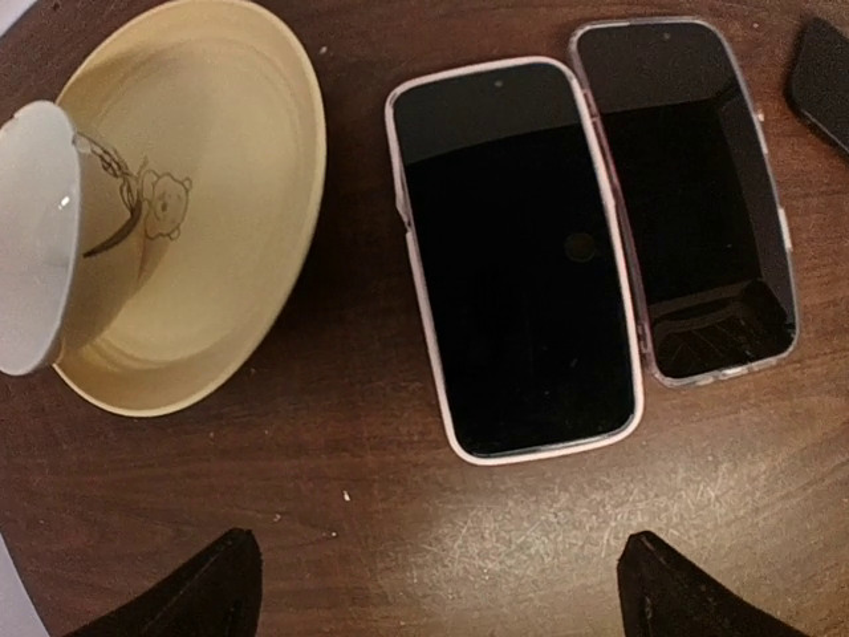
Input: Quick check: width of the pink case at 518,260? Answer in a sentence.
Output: To grasp the pink case at 518,260, the gripper must open about 0.077m.
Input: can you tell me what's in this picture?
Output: a cup and a cream-colored plate sit next to two phones in cases on a dark wood table, with dark gripper tips at the bottom and part of a black object at the upper right.
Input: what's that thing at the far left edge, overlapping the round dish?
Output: a white cup
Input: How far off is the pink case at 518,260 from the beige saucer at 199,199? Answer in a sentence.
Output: distance from the beige saucer at 199,199 to the pink case at 518,260 is roughly 0.143m
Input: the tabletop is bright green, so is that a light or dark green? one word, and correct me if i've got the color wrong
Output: brown
